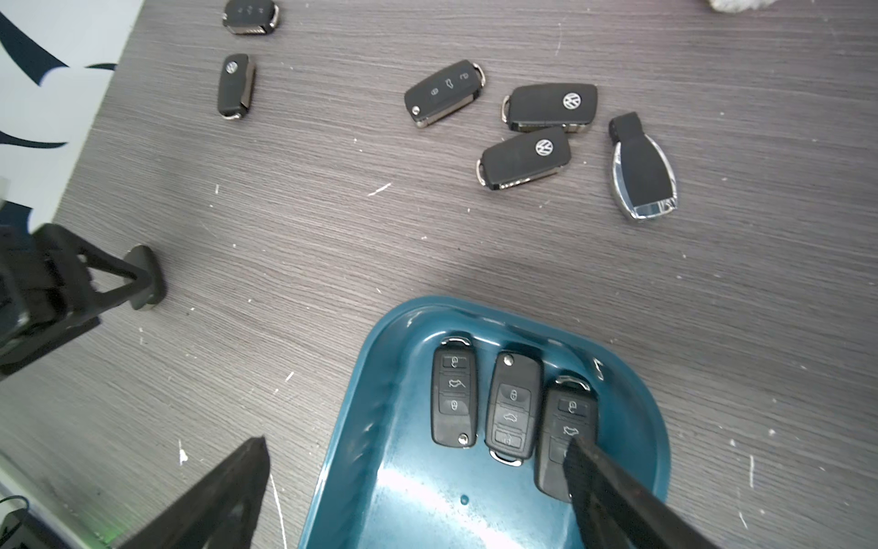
The in-plane displacement between the gripper axis and the chrome-edged car key located at column 645, row 181 amounts to 5.9 inches to the right and 1.9 inches up.
The black car key located at column 446, row 90 lies ahead of the gripper tips, along the gripper axis, by 9.3 inches.
The lateral and vertical move bringing the gripper in line with the black car key located at column 446, row 90 is 0.6 inches to the right and 4.0 inches up.
The approach depth from the fingertips to the chrome-edged car key located at column 645, row 181 is about 6.1 inches.
